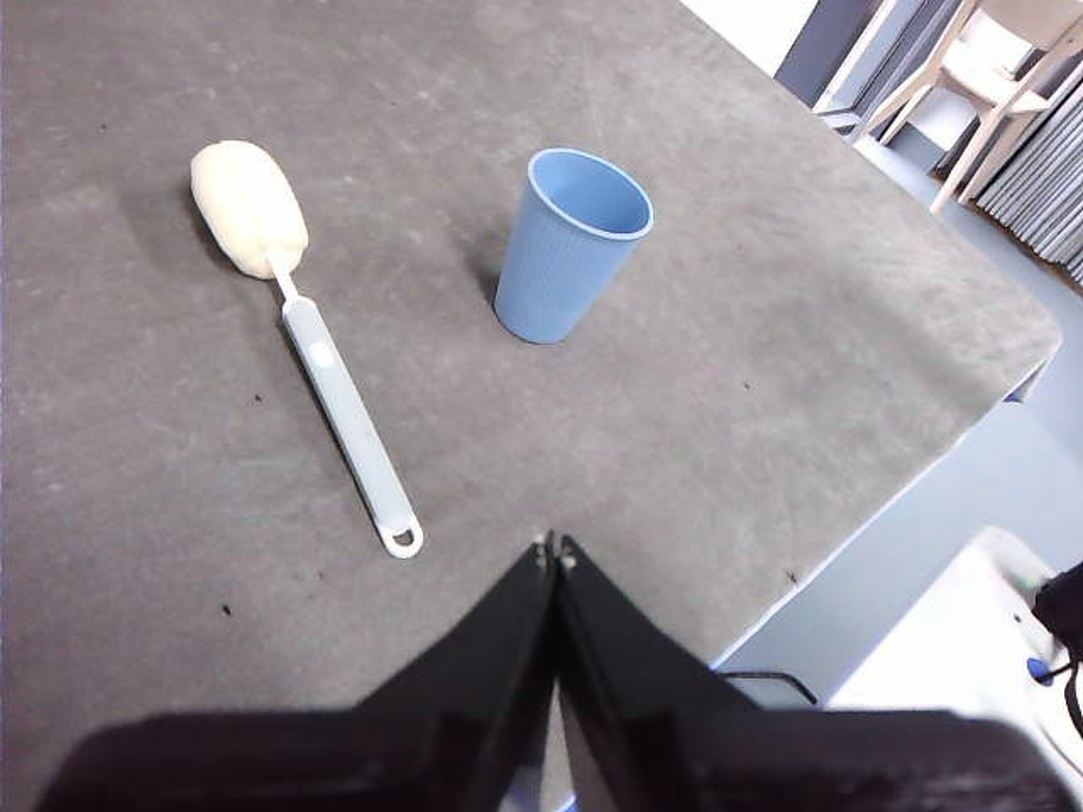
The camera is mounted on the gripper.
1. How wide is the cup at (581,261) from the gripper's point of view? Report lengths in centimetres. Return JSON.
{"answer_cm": 7.0}
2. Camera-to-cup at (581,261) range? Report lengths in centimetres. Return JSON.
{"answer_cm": 45.6}
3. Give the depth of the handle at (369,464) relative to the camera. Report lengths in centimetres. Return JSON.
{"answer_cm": 39.3}
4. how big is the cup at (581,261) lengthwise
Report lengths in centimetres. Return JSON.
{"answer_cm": 12.2}
